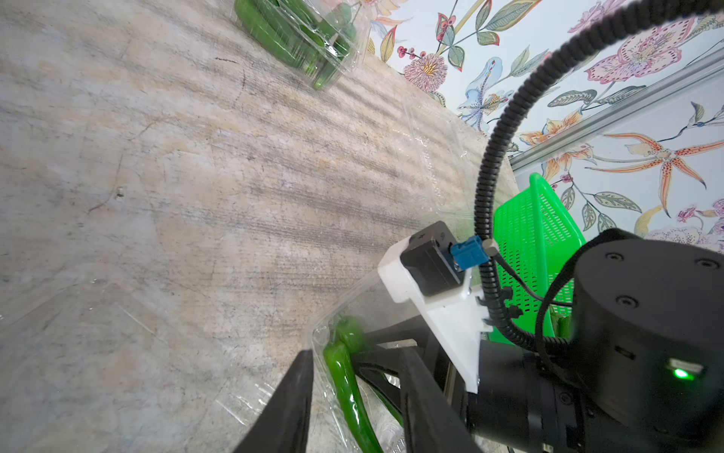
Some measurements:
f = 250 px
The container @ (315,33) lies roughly 31 cm from the fingertips.
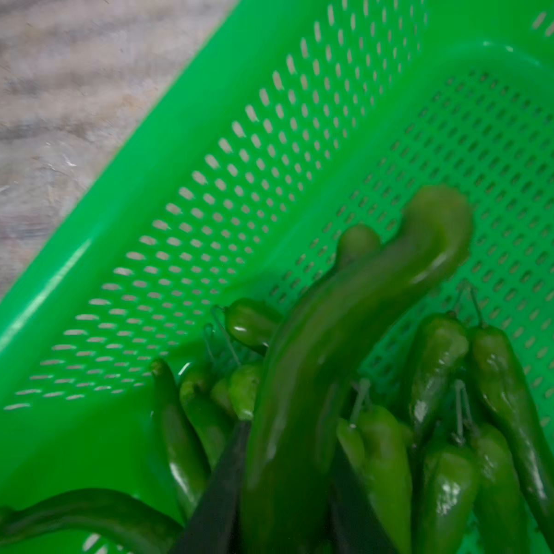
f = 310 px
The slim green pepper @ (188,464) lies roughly 7 cm from the fingertips.
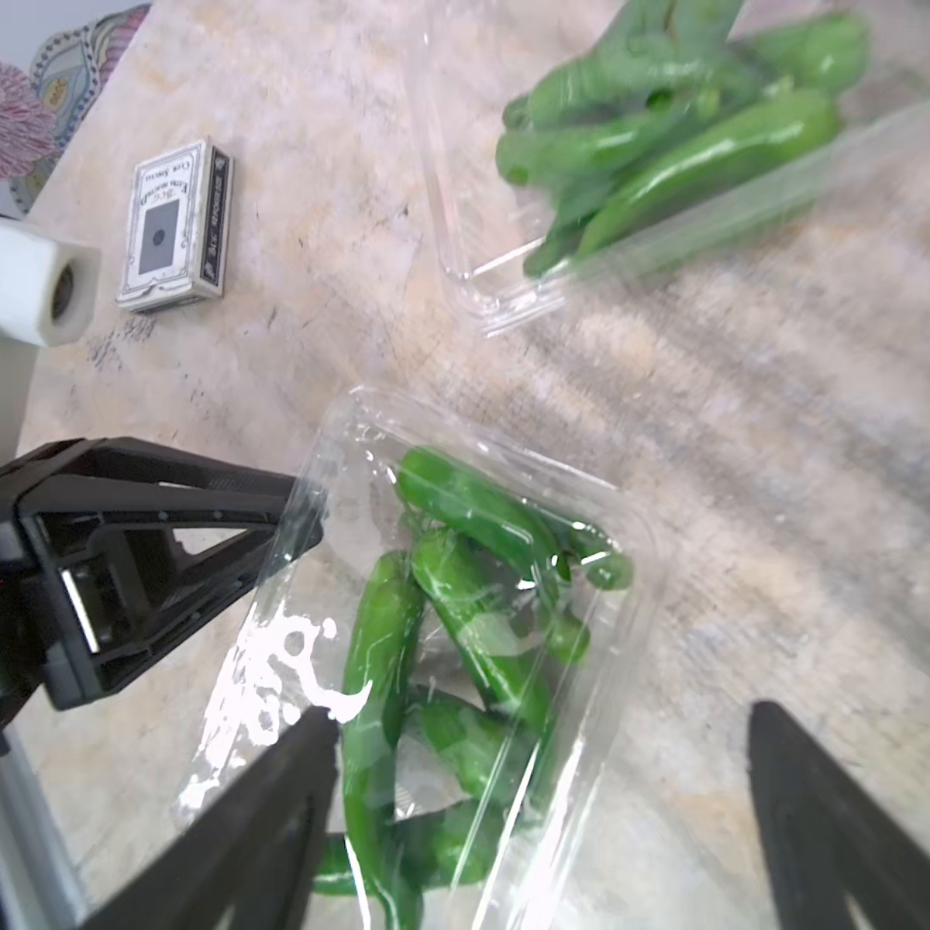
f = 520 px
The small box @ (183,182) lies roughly 35 cm from the fingertips.
